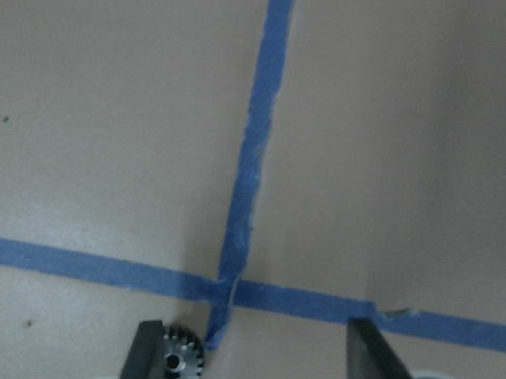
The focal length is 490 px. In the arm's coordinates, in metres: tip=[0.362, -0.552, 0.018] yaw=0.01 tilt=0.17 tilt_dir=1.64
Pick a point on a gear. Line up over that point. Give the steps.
Gear: pixel (185, 352)
Spot straight below the gripper: (250, 327)
Offset right in the picture ≈ -0.024 m
Offset up in the picture ≈ -0.008 m
Picture right, in the arm's axes = (cos(yaw), sin(yaw)) = (cos(0.01), sin(0.01)) = (1.000, 0.010)
Picture up, in the arm's axes = (-sin(yaw), cos(yaw)) = (-0.010, 1.000)
Move = offset right × picture right + offset up × picture up = -0.024 × (1.000, 0.010) + (-0.008) × (-0.010, 1.000) = (-0.024, -0.008) m
New position = tip + move = (0.362, -0.552) + (-0.024, -0.008) = (0.338, -0.560) m
Length of the move = √((-0.024)² + (-0.008)²) = 0.025 m
Already lined up (within 0.02 m)? 0.025 ≥ 0.02, so no
